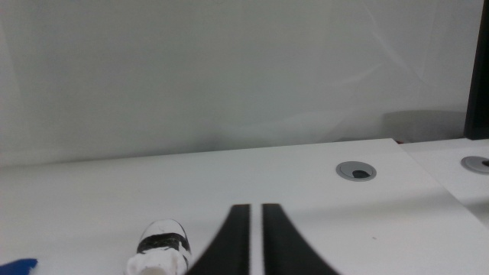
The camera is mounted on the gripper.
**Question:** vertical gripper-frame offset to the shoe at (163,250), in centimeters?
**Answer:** down: 10.8 cm

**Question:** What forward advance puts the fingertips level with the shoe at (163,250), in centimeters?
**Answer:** 12.7 cm

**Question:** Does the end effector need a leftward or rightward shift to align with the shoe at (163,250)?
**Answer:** left

